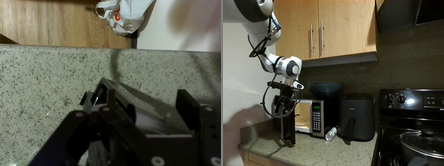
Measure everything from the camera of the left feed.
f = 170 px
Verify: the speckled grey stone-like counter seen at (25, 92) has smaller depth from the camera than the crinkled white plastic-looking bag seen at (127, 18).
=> Yes
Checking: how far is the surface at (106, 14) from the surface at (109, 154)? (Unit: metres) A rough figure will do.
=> Approximately 0.95 m.
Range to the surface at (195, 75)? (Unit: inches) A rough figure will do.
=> Its depth is about 17 in.
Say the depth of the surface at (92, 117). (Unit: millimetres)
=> The camera is 122 mm from the surface at (92, 117).
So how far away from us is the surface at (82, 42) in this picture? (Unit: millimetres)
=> Roughly 1180 mm from the viewpoint.
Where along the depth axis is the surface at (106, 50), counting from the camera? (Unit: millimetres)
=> It's about 365 mm away.
